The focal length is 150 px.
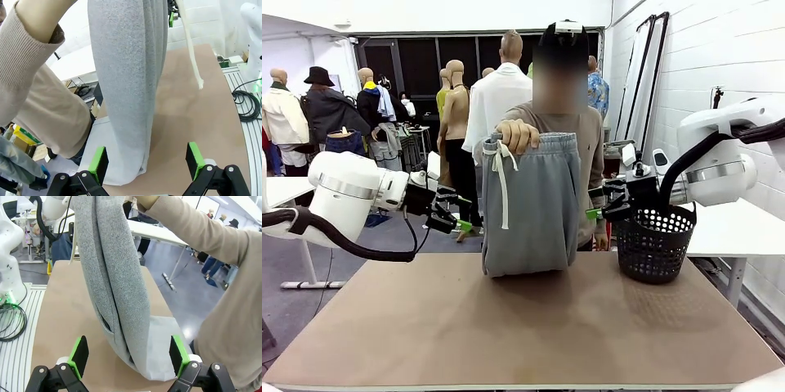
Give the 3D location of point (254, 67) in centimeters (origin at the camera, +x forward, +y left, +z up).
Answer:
(53.3, -61.4, 16.2)

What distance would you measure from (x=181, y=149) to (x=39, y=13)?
469 mm

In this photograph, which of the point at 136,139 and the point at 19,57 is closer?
the point at 19,57

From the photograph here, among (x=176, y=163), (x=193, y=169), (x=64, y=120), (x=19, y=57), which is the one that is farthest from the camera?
(x=64, y=120)

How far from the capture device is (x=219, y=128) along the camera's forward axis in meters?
0.41

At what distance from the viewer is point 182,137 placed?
452mm

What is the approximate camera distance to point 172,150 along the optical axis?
0.44 metres

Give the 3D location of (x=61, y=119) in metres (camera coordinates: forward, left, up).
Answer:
(0.548, 0.277, -0.079)

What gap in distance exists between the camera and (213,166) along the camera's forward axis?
0.09m

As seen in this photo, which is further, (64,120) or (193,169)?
(64,120)

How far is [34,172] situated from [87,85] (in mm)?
1778

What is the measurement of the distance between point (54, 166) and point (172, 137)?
188.7 cm

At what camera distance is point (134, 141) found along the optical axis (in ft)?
0.77

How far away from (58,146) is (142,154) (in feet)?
1.48

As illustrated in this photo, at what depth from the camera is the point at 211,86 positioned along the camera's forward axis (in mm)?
533

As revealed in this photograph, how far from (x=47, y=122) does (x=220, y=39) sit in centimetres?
196.2

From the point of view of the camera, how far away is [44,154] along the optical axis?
194.7 cm

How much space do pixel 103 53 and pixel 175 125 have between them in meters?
0.43

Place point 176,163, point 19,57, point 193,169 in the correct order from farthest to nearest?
1. point 176,163
2. point 19,57
3. point 193,169

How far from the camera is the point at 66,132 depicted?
569 mm

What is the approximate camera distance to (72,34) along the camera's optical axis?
186.8cm

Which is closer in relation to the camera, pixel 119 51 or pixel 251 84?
pixel 119 51

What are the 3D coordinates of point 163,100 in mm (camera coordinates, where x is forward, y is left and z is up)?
(585, -134, -5)
